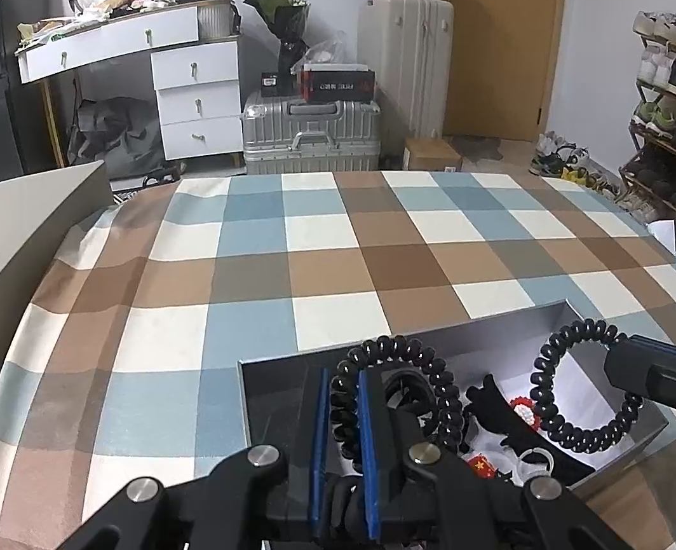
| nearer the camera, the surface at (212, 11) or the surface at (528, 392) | The surface at (528, 392) |
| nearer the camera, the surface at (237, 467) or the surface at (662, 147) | The surface at (237, 467) |
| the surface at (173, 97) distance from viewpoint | 1.324 metres |
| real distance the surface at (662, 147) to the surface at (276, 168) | 1.529 metres |
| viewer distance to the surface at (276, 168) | 1.308 metres |
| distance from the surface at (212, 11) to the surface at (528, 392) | 1.542 metres |
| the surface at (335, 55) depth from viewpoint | 1.450 metres |
